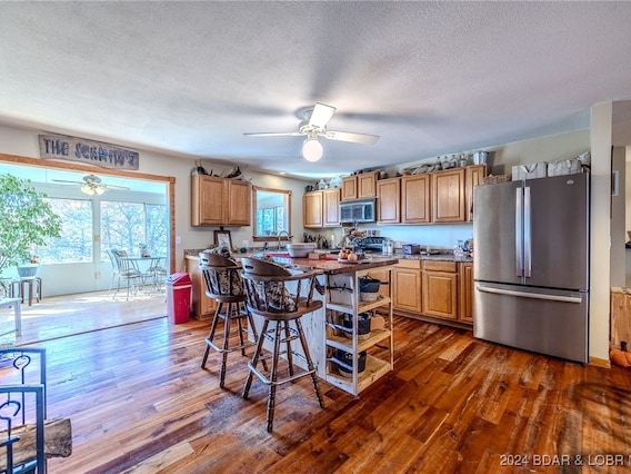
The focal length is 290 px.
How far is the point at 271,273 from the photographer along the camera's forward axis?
1.84 metres

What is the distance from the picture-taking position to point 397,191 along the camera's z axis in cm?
459

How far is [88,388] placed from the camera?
2.24m

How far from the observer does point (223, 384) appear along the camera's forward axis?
232 cm

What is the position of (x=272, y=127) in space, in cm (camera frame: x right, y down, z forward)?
(-47, -118, 307)

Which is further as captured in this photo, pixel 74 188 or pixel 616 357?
pixel 74 188

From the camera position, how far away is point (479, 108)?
2720 millimetres

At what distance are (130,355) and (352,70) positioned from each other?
333cm

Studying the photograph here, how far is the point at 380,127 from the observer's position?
10.4ft

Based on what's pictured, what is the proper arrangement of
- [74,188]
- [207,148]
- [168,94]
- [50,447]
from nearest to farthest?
1. [50,447]
2. [168,94]
3. [207,148]
4. [74,188]

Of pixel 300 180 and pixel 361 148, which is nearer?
pixel 361 148

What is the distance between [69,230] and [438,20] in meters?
7.45

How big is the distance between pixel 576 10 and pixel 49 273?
8.07 meters

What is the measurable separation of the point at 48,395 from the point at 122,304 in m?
3.10

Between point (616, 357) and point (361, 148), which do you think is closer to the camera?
point (616, 357)

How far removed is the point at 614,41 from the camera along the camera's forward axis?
70.6 inches

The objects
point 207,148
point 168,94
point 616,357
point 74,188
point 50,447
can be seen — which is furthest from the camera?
point 74,188

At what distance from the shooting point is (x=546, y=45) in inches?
71.0

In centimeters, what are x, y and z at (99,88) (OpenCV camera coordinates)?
(-170, -117, 217)

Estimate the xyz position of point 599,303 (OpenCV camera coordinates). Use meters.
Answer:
(2.64, 0.62, 2.79)

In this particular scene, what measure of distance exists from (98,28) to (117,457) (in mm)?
2409

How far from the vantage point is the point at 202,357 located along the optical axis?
2805 mm

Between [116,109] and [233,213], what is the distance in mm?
2275
